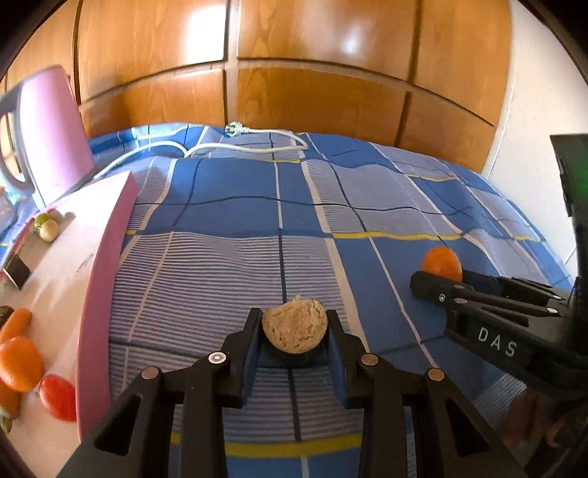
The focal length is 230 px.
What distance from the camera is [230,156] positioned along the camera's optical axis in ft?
0.889

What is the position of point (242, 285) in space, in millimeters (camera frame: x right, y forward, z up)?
(-32, 144, -20)

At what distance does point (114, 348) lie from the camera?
0.310ft

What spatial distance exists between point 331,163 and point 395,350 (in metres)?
0.265

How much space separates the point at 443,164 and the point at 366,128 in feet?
0.643

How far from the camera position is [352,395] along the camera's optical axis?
0.214 feet

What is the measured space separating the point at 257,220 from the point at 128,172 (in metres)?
0.161

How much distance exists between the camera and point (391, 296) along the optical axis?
145 millimetres

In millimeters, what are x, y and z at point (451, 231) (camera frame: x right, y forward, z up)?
(188, 215, 29)

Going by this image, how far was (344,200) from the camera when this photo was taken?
0.238 m

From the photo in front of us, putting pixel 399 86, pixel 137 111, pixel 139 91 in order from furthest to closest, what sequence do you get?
pixel 399 86 > pixel 137 111 > pixel 139 91

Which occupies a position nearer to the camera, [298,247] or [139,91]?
[298,247]

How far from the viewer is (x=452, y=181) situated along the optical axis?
13.07 inches

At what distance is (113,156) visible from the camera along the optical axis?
327 mm

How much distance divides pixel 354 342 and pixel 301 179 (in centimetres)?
21.2

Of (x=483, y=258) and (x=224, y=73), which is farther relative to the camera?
(x=224, y=73)

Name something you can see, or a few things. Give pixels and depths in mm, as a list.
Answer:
- blue checked bedspread (239,221): 194 mm
- pink-rimmed white tray (107,257): 118 mm

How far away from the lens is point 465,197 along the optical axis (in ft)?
0.960
